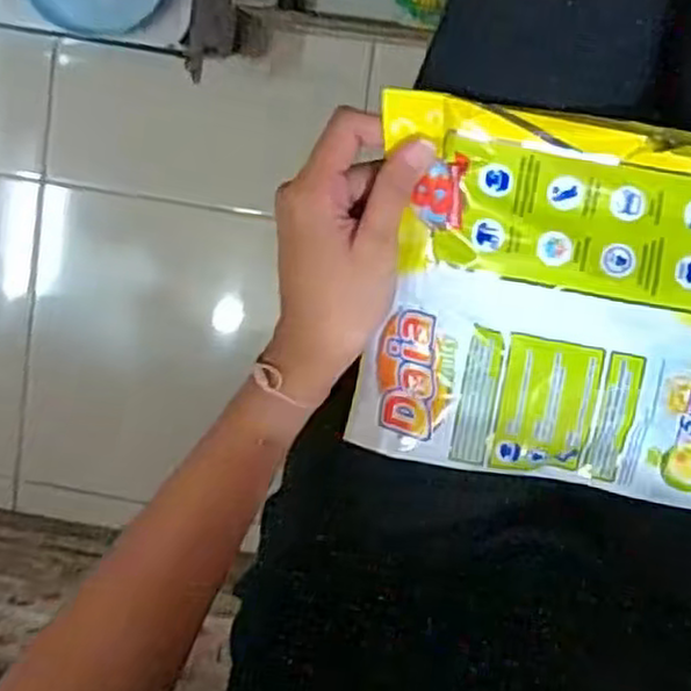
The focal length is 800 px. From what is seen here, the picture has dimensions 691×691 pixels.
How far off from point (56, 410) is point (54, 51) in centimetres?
48.3

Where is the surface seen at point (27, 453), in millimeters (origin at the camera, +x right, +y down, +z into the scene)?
(-416, 140, 1206)

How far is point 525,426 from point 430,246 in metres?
0.096

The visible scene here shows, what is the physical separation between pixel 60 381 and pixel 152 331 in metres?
0.135

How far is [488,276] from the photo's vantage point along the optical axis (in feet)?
1.182

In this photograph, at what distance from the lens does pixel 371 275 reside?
37.8cm

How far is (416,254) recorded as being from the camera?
380 mm

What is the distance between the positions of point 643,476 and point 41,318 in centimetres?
99.9

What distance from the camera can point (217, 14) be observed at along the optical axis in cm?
98.9

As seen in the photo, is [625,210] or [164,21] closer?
[625,210]

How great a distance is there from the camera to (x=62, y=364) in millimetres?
1214

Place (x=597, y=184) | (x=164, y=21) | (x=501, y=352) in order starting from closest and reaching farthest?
(x=597, y=184), (x=501, y=352), (x=164, y=21)

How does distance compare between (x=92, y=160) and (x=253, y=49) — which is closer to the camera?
(x=253, y=49)

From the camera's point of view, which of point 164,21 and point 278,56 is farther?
point 278,56

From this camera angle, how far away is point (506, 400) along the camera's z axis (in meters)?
0.374

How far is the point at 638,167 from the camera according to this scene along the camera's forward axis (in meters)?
0.329

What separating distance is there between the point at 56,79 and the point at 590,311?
0.980 m

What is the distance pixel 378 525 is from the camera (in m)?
0.464

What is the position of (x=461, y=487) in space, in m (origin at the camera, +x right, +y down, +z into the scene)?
(0.069, 0.080, 0.458)

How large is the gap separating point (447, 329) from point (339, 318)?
51mm

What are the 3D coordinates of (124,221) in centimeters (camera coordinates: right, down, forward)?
(-29.9, -18.0, 120.0)

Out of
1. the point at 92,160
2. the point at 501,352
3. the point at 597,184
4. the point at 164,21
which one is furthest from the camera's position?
the point at 92,160

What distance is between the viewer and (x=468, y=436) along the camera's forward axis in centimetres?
38.4
